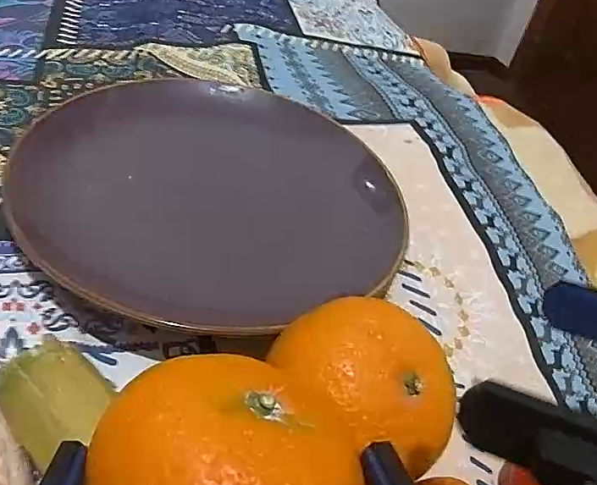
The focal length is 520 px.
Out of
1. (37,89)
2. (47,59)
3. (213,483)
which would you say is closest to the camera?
(213,483)

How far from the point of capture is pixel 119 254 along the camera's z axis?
0.683 ft

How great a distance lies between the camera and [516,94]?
6.918 ft

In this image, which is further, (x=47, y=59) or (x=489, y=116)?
(x=489, y=116)

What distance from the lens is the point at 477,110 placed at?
1.336 feet

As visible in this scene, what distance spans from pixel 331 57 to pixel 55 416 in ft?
1.23

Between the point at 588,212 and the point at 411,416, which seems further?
the point at 588,212

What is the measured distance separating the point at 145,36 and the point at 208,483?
0.37 metres

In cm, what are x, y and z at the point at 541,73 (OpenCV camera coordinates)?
(104.4, -74.4, 197.5)

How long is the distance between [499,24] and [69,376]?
235.8 centimetres

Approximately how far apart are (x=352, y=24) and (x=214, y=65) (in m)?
0.19

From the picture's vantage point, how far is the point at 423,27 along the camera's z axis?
6.134ft

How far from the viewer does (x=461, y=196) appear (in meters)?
0.32

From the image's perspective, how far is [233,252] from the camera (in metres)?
0.23

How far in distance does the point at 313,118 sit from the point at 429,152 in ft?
0.28

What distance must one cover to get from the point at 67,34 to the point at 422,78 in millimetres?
297

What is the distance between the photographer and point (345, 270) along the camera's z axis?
22.8cm

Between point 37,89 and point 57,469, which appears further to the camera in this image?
point 37,89

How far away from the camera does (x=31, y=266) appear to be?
19.6cm

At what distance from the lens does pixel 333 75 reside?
40.2 centimetres

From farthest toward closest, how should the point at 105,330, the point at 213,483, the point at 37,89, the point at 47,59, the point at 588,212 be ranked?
the point at 588,212 → the point at 47,59 → the point at 37,89 → the point at 105,330 → the point at 213,483

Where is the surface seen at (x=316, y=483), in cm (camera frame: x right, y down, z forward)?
(0.4, 4.7, 9.4)

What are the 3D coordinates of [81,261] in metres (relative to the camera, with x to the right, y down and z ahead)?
(-0.084, 0.006, 0.191)
